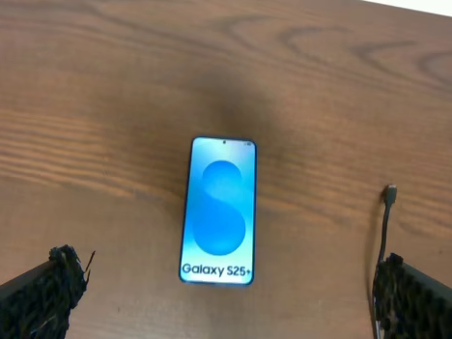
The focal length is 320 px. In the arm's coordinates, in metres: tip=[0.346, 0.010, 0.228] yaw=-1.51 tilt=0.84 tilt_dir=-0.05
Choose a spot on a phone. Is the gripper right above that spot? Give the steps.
Phone: pixel (218, 238)
Where the gripper would land: (198, 285)
Offset right in the picture ≈ 0.018 m
Offset up in the picture ≈ 0.046 m
Picture right, in the arm's axes = (cos(yaw), sin(yaw)) = (cos(-1.51), sin(-1.51)) = (0.061, -0.998)
Picture up, in the arm's axes = (-sin(yaw), cos(yaw)) = (0.998, 0.061)
Move = offset right * picture right + offset up * picture up = 0.018 * (0.061, -0.998) + 0.046 * (0.998, 0.061) = (0.047, -0.015) m
New position = tip + move = (0.346, 0.010) + (0.047, -0.015) = (0.393, -0.005) m
Distance to move = sqrt(0.047^2 + (-0.015)^2) = 0.049 m
Lined up (within 0.02 m)? 0.049 >= 0.02, so no
